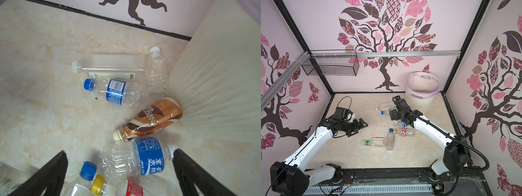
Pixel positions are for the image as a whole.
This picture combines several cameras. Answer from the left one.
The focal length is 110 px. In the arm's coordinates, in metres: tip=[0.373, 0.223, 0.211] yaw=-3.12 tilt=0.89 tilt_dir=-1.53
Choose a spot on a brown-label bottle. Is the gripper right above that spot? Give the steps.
Brown-label bottle: at (152, 119)
Spot straight below the gripper: (120, 150)
Error right in the image ≈ 0.072 m
Error up in the image ≈ 0.057 m
Image right, in the arm's axes = (cos(yaw), sin(yaw)) = (cos(-3.12), sin(-3.12)) = (-1.000, -0.022)
Image up, in the arm's axes = (-sin(yaw), cos(yaw)) = (0.022, -1.000)
Move = error right * image right + error up * image up = 0.072 * (-1.000, -0.022) + 0.057 * (0.022, -1.000) = (-0.071, -0.059) m
New position = tip + move = (0.373, 0.223) + (-0.071, -0.059) = (0.302, 0.164) m
Length of the move = sqrt((-0.071)^2 + (-0.059)^2) = 0.092 m
Lined up (within 0.02 m)? 0.092 >= 0.02, so no
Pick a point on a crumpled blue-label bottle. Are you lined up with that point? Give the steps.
Crumpled blue-label bottle: at (137, 159)
Spot straight below the gripper: (120, 150)
Error right in the image ≈ 0.033 m
Error up in the image ≈ -0.015 m
Image right, in the arm's axes = (cos(yaw), sin(yaw)) = (cos(-3.12), sin(-3.12)) = (-1.000, -0.022)
Image up, in the arm's axes = (-sin(yaw), cos(yaw)) = (0.022, -1.000)
Move = error right * image right + error up * image up = 0.033 * (-1.000, -0.022) + (-0.015) * (0.022, -1.000) = (-0.033, 0.014) m
New position = tip + move = (0.373, 0.223) + (-0.033, 0.014) = (0.340, 0.237) m
Length of the move = sqrt((-0.033)^2 + 0.014^2) = 0.036 m
Lined up (within 0.02 m)? 0.036 >= 0.02, so no
